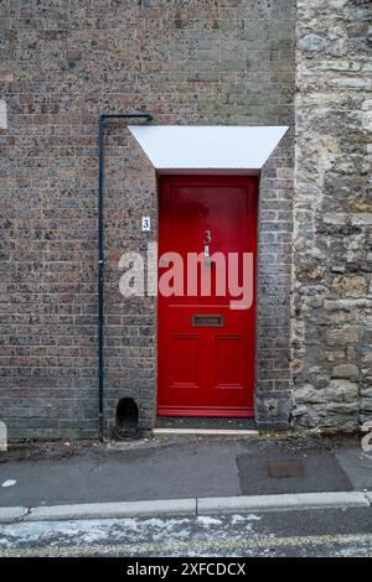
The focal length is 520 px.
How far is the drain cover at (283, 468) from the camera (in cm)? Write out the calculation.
Endpoints: (266, 470), (304, 468)
Physical size ≈ 34.0 cm
Apparent size = √((304 - 266)² + (470 - 468)²) = 38 px
Depth = focal length · physical size / apparent size = 520 · 34.0 / 38 = 465.3 cm
